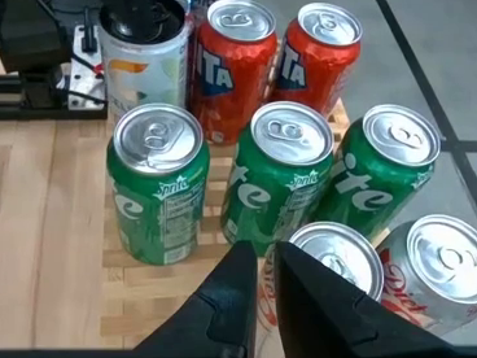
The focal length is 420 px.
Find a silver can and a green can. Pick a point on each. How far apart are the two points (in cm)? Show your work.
Silver can: at (438, 260), depth ≈ 22.9 cm
Green can: at (156, 151), depth ≈ 24.3 cm
Offset across the image ≈ 16.8 cm
Depth offset = 24.3 − 22.9 = 1.4 cm
Total distance = √(offset across the image² + depth offset²) = √(16.8² + 1.4²) = 16.9 cm
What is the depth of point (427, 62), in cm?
222.4
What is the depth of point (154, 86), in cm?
27.4
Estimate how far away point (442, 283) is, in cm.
22.3
